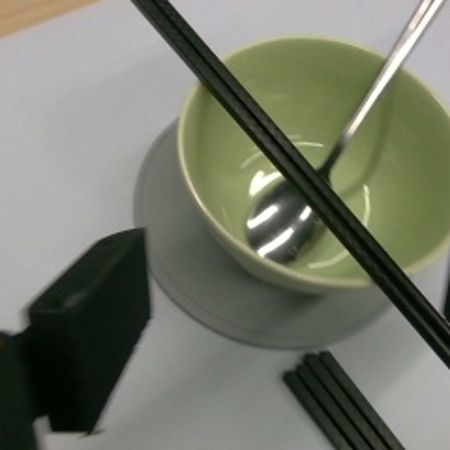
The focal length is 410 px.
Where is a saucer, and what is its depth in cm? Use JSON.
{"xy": [272, 317], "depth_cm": 19.7}
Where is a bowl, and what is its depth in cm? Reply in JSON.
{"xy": [308, 75], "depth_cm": 20.5}
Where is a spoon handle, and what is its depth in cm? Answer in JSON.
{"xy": [377, 89], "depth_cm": 19.1}
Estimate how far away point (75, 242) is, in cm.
20.6
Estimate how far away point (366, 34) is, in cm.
30.5
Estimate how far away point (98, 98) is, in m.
0.25
